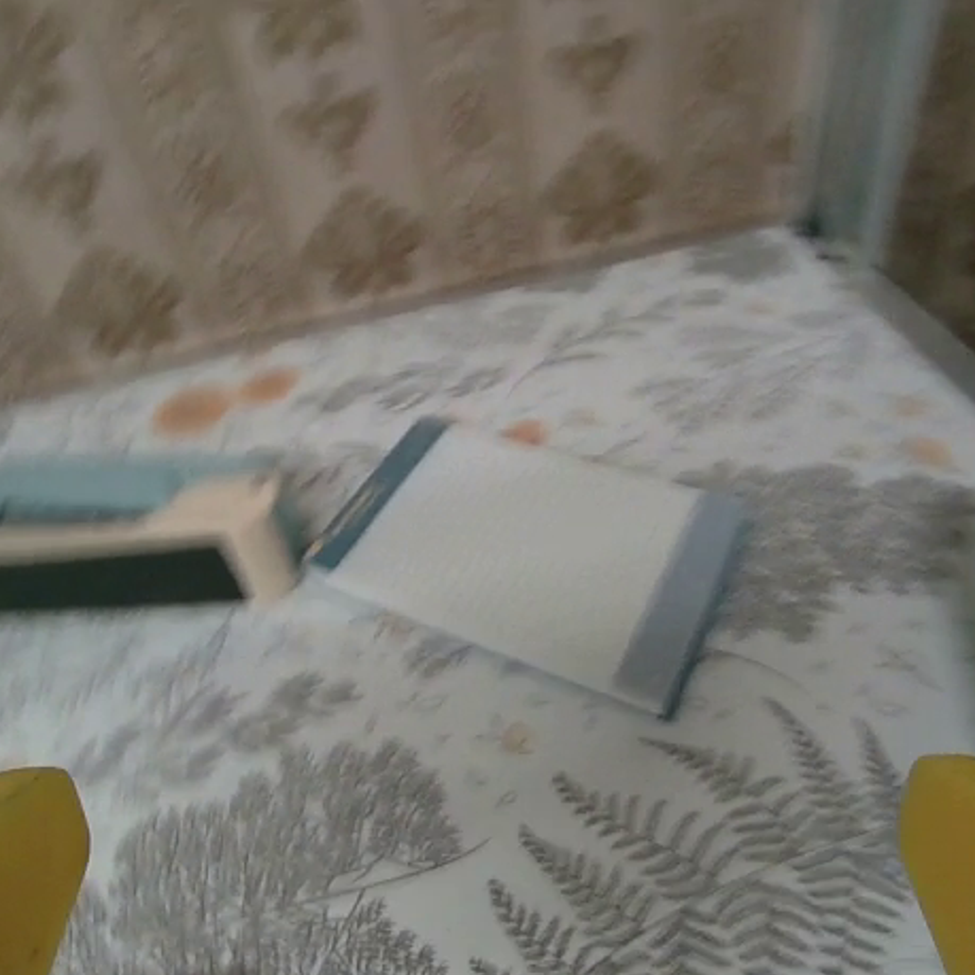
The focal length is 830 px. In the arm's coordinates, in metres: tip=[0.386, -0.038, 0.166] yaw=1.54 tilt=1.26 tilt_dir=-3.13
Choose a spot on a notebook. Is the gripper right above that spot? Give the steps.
Notebook: at (519, 555)
Spot straight below the gripper: below the image
Error right in the image ≈ -0.006 m
Error up in the image ≈ 0.166 m
Image right, in the arm's axes = (cos(yaw), sin(yaw)) = (cos(1.54), sin(1.54)) = (0.031, 1.000)
Image up, in the arm's axes = (-sin(yaw), cos(yaw)) = (-1.000, 0.031)
Move = error right · image right + error up · image up = -0.006 · (0.031, 1.000) + 0.166 · (-1.000, 0.031) = (-0.166, -0.001) m
Target = tip + move = (0.386, -0.038) + (-0.166, -0.001) = (0.220, -0.039) m
Distance to move = √((-0.166)² + (-0.001)²) = 0.166 m
Lined up (within 0.02 m)? 0.166 ≥ 0.02, so no
